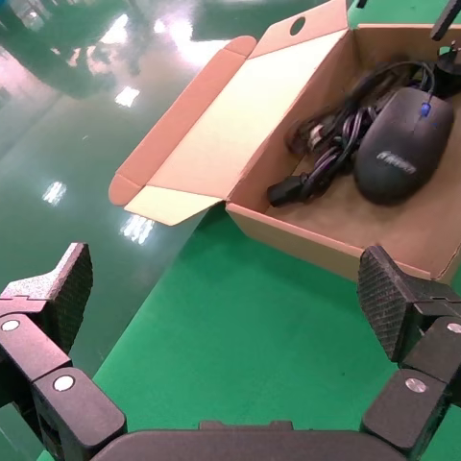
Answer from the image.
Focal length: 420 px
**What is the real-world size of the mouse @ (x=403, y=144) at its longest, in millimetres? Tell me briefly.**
It's about 97 millimeters long.

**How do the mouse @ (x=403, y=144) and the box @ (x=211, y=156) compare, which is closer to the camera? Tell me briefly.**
It's the mouse.

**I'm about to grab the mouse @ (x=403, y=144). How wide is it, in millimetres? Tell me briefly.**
Somewhere near 61 millimeters.

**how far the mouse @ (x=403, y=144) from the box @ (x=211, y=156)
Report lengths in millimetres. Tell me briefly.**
Somewhere around 197 millimeters.

